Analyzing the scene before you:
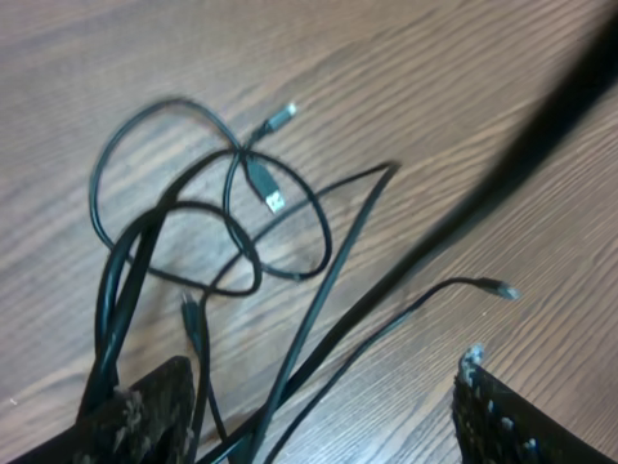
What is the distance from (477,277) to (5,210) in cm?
35.7

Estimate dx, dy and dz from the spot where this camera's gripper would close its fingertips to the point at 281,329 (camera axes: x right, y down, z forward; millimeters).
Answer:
(-24, 38, 216)

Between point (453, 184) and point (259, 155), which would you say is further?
point (453, 184)

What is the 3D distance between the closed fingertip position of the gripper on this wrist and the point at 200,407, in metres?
0.227

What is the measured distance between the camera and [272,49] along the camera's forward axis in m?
0.346

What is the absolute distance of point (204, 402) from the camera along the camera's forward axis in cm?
29.1

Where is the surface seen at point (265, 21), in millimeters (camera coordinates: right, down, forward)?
(-36, -175, 349)

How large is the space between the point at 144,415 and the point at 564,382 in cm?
40.4

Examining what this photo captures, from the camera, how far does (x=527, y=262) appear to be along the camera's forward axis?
0.373 metres

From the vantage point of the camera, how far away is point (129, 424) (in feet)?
0.220

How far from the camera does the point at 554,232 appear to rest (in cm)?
38.6

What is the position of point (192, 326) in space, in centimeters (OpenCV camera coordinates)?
(-8.1, 6.6, 29.7)

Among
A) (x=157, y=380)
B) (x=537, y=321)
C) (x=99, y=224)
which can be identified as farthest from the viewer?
(x=537, y=321)

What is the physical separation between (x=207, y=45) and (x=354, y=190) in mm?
163

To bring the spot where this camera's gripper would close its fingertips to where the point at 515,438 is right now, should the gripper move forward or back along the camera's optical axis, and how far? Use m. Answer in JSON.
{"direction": "back", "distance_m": 0.030}

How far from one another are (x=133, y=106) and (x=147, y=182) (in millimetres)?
58

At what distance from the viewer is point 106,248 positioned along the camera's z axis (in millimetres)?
292

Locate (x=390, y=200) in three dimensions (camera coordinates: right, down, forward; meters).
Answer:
(0.069, -0.027, 0.350)

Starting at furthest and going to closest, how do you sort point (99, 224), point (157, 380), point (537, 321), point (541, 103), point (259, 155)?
1. point (541, 103)
2. point (537, 321)
3. point (259, 155)
4. point (99, 224)
5. point (157, 380)

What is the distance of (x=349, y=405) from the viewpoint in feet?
1.033

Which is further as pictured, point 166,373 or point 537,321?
point 537,321

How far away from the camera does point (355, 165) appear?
1.139ft

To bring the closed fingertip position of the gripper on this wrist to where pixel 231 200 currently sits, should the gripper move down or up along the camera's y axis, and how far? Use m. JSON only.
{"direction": "up", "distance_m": 0.058}

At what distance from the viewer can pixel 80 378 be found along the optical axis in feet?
0.907

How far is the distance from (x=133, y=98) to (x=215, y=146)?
67 mm

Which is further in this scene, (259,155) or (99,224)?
(259,155)

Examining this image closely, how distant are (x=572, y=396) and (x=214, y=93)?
1.327ft
